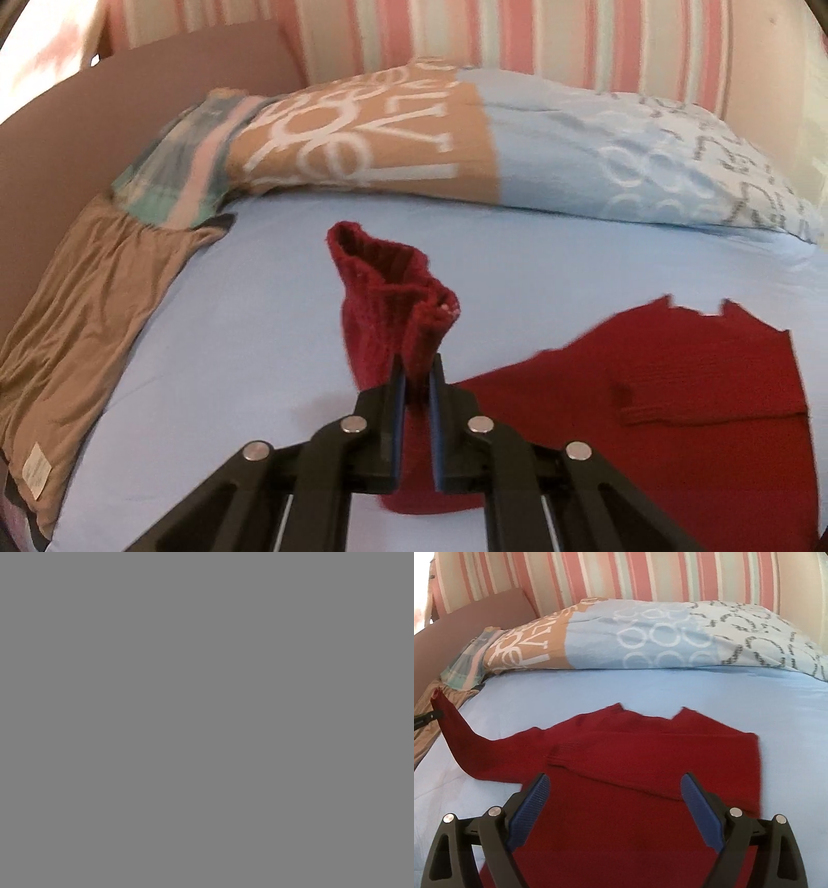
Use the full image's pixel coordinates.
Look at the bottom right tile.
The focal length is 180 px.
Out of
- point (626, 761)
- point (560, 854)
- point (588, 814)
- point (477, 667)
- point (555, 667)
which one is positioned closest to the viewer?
point (560, 854)

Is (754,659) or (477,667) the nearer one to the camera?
(754,659)

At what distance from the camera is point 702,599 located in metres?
1.068

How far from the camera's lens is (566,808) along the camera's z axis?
248 millimetres

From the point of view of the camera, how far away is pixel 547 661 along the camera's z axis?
0.614 m

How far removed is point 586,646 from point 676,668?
29.6 centimetres

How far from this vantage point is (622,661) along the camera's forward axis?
54.8 cm

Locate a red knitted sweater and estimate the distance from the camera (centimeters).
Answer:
(637, 821), 22.2 centimeters

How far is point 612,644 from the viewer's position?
535mm

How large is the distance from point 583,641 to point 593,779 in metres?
0.459

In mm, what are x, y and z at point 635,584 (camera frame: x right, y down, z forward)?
(124, -1053, 1124)

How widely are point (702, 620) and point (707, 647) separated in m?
0.169

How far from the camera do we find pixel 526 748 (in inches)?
14.07

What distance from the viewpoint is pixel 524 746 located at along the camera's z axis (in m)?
0.362

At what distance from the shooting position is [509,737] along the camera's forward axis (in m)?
0.393

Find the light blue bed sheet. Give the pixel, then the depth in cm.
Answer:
(761,697), 37.9 cm

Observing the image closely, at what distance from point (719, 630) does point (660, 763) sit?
487mm

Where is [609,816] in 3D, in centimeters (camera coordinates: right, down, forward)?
(-1.5, 13.7, 23.1)

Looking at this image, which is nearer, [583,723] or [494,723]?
[583,723]
